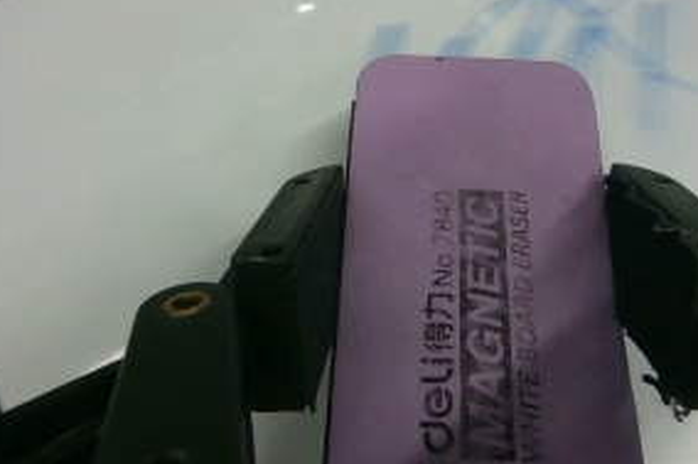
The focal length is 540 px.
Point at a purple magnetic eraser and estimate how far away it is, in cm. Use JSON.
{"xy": [480, 391], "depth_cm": 7.6}
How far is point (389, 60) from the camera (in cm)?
10.2
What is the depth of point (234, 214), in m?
0.13
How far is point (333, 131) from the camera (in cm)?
14.1
